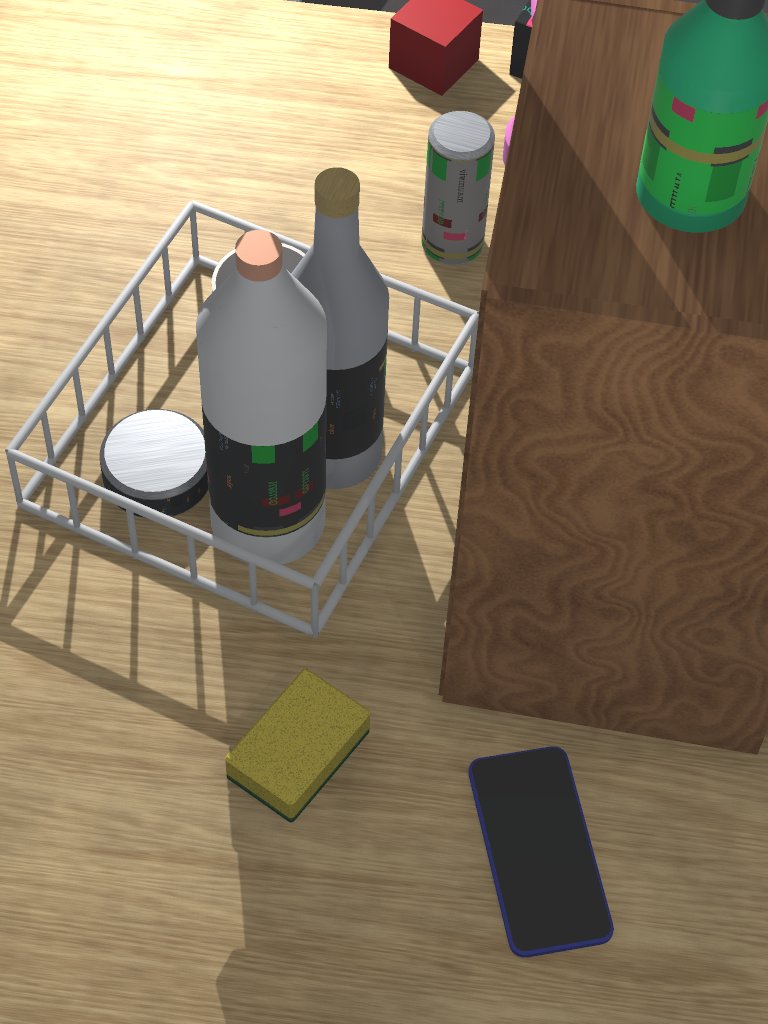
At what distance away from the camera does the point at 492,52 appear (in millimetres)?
1831

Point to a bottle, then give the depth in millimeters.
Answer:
[348,329], 1399 millimeters

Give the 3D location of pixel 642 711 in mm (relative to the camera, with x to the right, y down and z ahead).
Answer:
(182, 141, 1414)

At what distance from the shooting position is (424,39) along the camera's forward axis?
1.76 meters

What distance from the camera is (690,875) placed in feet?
4.54

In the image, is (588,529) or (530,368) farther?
(588,529)

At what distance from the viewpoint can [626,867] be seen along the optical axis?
1.39 meters

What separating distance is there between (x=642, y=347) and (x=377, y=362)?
0.39 m

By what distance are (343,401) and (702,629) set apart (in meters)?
0.32

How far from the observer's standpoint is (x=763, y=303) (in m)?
1.08

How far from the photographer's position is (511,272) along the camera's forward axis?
1088 mm

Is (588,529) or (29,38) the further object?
(29,38)

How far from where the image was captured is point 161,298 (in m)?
1.65

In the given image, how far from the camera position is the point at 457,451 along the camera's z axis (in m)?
1.58

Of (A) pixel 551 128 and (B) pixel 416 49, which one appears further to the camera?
(B) pixel 416 49

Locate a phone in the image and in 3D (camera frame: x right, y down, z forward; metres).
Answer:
(540, 852), at (0.108, 0.235, 1.380)

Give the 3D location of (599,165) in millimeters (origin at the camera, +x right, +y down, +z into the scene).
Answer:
(122, -196, 1135)

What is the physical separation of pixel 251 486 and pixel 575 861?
34.7 cm

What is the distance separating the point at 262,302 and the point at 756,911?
53.2cm
